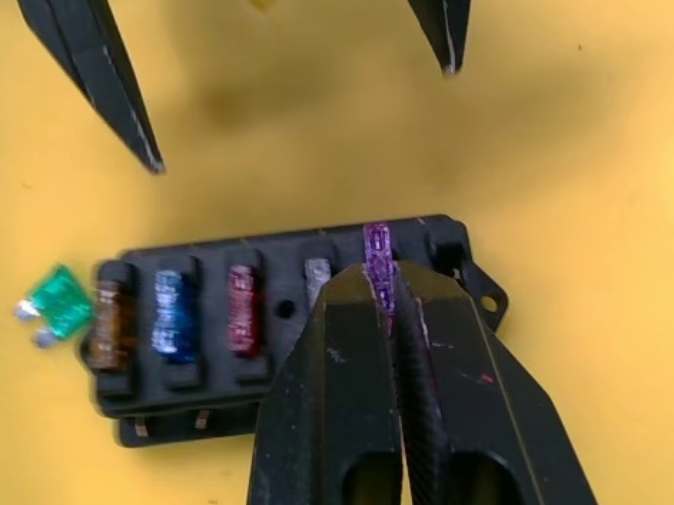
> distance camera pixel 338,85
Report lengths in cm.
17.0 cm
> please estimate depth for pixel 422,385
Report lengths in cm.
6.7 cm
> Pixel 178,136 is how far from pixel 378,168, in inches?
2.4 in
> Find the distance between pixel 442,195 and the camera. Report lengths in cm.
15.9 cm
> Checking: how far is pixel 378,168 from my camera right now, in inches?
6.4 in
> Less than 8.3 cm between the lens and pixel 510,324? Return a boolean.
False
